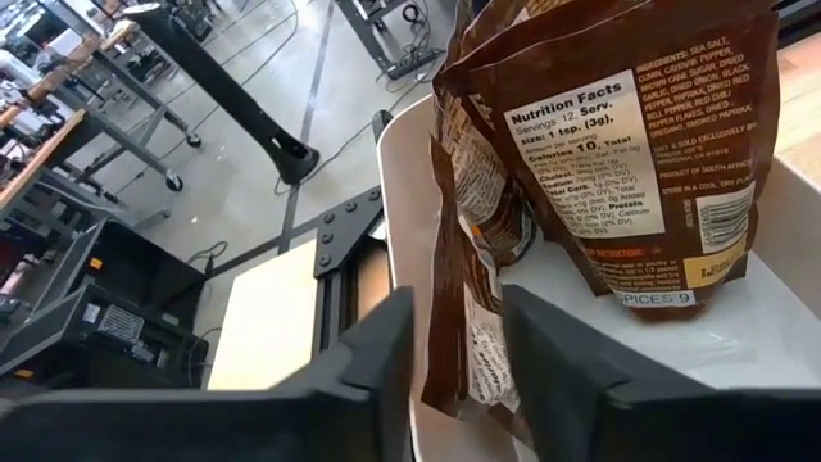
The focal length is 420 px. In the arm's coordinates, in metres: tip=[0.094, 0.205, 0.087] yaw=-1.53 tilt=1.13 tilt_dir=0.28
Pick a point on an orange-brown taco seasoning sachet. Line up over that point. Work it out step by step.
Orange-brown taco seasoning sachet: pixel (631, 103)
Spot straight below the gripper: (464, 322)
Offset right in the picture ≈ 0.062 m
Offset up in the picture ≈ 0.057 m
Picture right, in the arm's axes = (cos(yaw), sin(yaw)) = (cos(-1.53), sin(-1.53)) = (0.041, -0.999)
Picture up, in the arm's axes = (-sin(yaw), cos(yaw)) = (0.999, 0.041)
Move = offset right · picture right + offset up · picture up = 0.062 · (0.041, -0.999) + 0.057 · (0.999, 0.041) = (0.059, -0.060) m
Target = tip + move = (0.094, 0.205) + (0.059, -0.060) = (0.153, 0.145) m
Distance to move = √(0.059² + (-0.060)²) = 0.084 m
Lined up to begin with (within 0.02 m)? 0.084 ≥ 0.02, so no
